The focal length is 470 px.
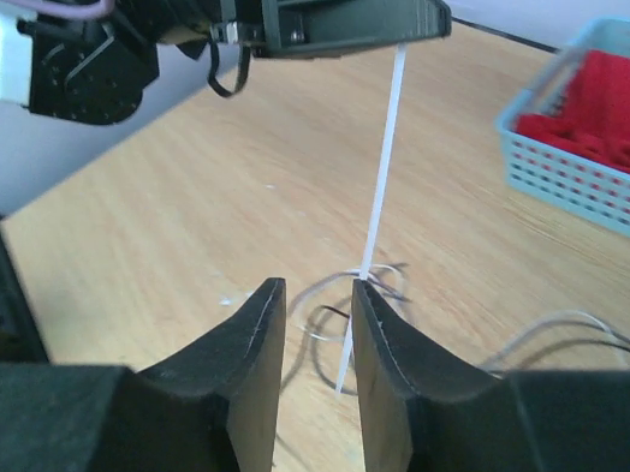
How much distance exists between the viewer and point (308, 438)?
0.392m

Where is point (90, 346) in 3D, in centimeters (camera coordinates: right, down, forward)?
(-24.2, 11.9, 51.5)

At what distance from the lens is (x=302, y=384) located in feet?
1.385

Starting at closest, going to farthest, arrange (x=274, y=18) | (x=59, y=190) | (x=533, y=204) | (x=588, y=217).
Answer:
(x=274, y=18), (x=588, y=217), (x=533, y=204), (x=59, y=190)

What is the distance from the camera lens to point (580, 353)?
371 millimetres

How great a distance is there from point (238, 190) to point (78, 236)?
229 millimetres

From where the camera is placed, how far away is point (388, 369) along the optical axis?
0.078 metres

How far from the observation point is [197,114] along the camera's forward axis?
74.0cm

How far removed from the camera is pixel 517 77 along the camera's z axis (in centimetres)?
58.7

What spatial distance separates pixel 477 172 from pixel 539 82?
0.357 ft

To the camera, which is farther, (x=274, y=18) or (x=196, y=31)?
(x=196, y=31)

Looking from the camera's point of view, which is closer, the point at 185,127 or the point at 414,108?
the point at 414,108

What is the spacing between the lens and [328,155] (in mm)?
596

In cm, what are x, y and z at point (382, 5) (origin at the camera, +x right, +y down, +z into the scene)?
(3.1, -10.5, 21.1)

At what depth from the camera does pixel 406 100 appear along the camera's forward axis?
62.0 cm

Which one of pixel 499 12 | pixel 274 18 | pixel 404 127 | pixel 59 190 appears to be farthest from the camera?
pixel 59 190

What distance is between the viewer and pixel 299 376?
428mm

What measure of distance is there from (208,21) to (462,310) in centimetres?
31.1

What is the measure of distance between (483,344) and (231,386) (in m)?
0.362

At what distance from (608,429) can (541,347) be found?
0.398 meters

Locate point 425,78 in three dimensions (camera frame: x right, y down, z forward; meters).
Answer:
(0.150, -0.215, 0.636)

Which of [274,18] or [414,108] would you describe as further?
[414,108]

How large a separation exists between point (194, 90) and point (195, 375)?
2.775 ft
